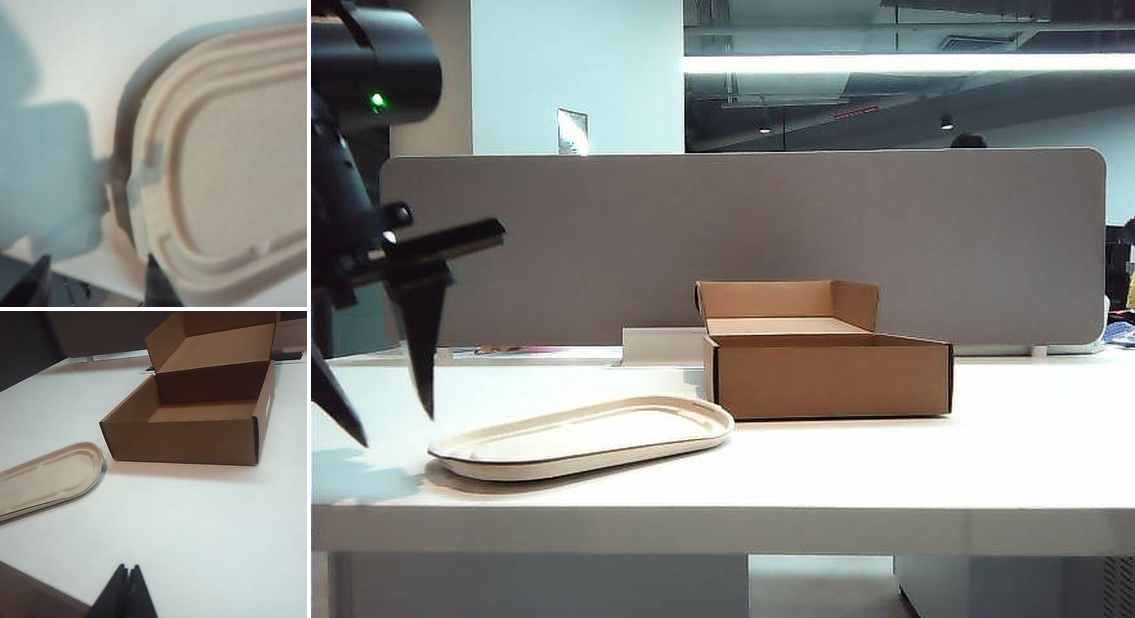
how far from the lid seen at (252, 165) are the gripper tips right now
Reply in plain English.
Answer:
The lid seen at (252, 165) is 0.09 m away.
